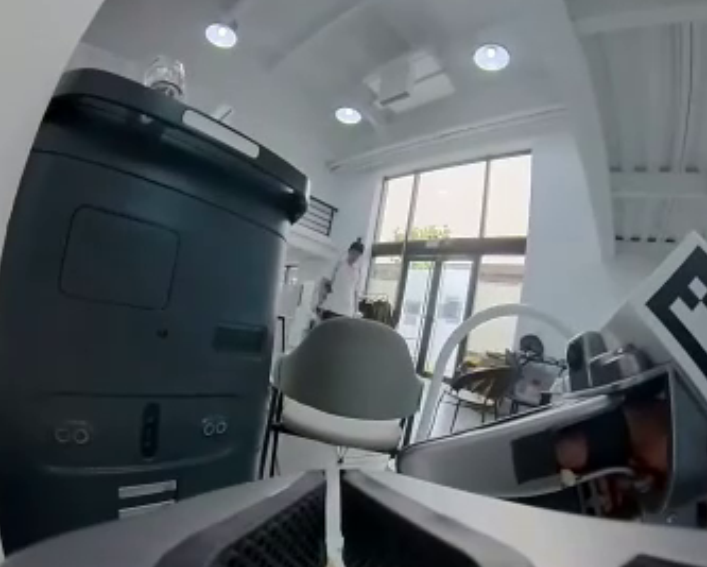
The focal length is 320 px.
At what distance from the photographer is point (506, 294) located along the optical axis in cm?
488.9

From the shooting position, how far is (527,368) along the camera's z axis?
3.800 m

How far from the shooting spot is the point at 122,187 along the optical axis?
1.225 feet

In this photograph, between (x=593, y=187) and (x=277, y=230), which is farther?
(x=593, y=187)

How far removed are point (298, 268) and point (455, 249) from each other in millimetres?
3303

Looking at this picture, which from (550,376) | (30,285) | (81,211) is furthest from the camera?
(550,376)

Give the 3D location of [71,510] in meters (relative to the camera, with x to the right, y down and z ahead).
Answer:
(-0.400, 0.318, 0.291)

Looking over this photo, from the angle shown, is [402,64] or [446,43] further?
[402,64]

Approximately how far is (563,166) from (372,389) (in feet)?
16.796

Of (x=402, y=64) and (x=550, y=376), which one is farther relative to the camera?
(x=402, y=64)

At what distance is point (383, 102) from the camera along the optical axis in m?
5.182

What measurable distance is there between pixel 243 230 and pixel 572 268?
4.799m

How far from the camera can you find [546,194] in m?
4.467

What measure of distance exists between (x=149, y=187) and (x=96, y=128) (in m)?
0.112

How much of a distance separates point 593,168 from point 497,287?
2947 mm

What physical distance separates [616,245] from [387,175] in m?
4.476

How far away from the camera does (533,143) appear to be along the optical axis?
4.692m

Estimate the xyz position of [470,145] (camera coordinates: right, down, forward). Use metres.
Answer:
(2.121, -2.519, 5.522)

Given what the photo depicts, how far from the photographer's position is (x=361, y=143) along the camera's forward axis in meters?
6.686

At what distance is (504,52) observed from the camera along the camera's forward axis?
386.8cm

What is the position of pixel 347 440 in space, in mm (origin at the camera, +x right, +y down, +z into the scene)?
(-16, 499, 945)

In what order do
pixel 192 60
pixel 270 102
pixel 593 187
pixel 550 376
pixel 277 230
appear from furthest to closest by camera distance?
pixel 270 102
pixel 192 60
pixel 550 376
pixel 593 187
pixel 277 230

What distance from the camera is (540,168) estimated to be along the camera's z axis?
457.5cm
